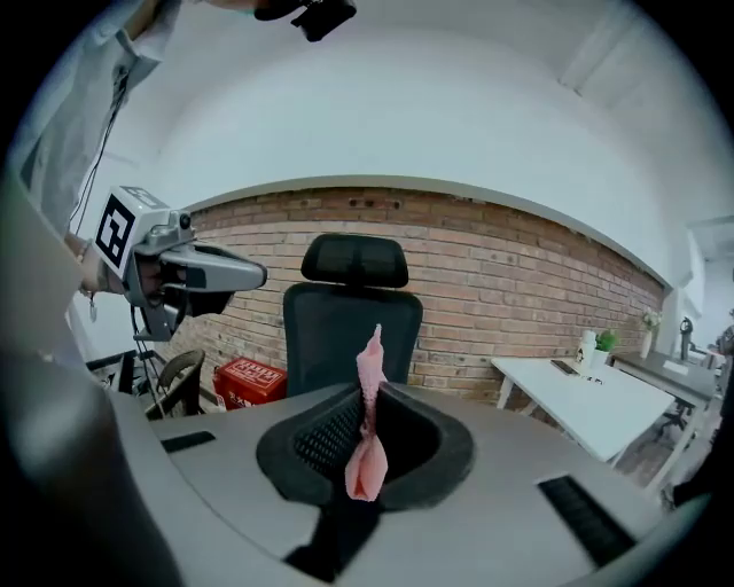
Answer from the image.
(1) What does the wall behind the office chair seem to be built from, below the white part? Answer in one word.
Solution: Brick
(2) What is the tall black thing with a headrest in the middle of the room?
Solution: An office chair
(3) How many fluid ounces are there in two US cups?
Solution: Two US cups hold 16 US fluid ounces.
(4) What's the camera's distance to the backrest @ column 350, row 315, in mm?
Solution: 675 millimetres
(5) How far is pixel column 384, row 178 beyond pixel column 256, row 269 as seen from the camera, in mm?
Solution: 470 millimetres
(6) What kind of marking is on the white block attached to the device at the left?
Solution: It has a black and white square marker that looks like a simple printed code.
